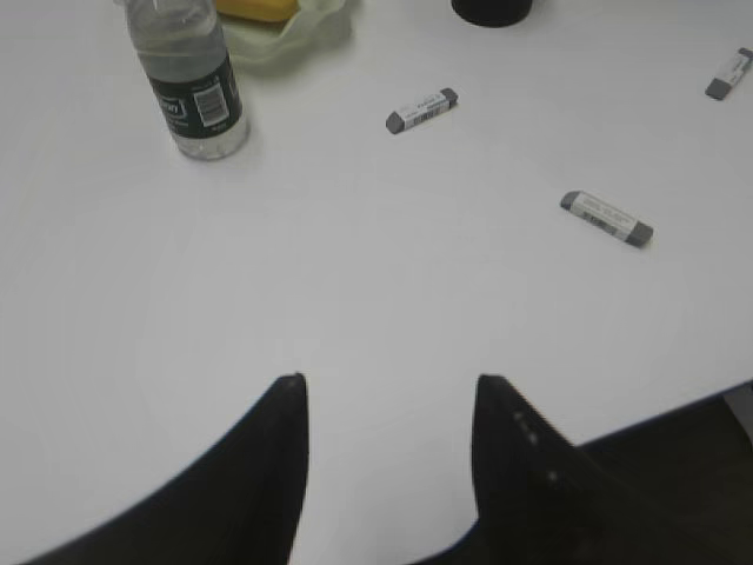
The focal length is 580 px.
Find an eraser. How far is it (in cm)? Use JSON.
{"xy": [586, 206], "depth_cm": 42.0}
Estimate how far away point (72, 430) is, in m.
0.342
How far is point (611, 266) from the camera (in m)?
0.404
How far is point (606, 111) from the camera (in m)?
0.487
